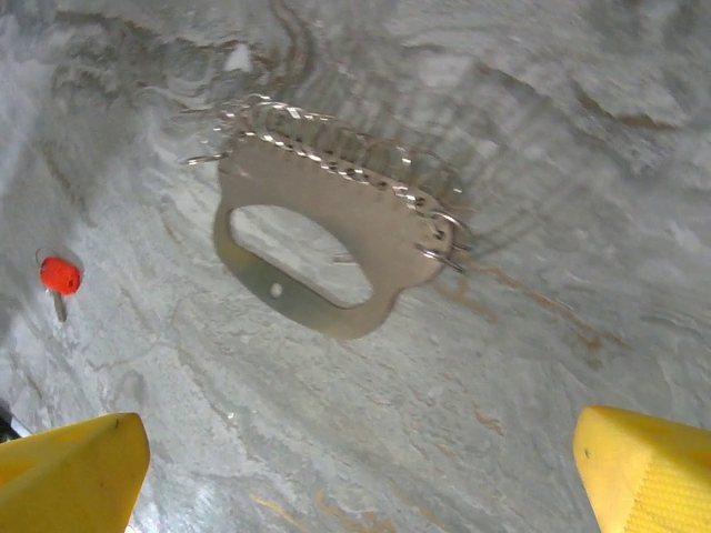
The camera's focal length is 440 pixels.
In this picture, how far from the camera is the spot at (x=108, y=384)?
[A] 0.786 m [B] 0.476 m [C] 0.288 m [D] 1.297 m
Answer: C
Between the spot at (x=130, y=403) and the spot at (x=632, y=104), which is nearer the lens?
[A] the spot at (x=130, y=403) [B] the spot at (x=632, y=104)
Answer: B
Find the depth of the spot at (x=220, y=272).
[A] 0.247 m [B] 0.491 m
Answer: A
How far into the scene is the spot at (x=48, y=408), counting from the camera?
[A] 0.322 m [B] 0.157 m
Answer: A
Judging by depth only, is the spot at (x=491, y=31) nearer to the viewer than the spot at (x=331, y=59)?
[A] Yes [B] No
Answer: A
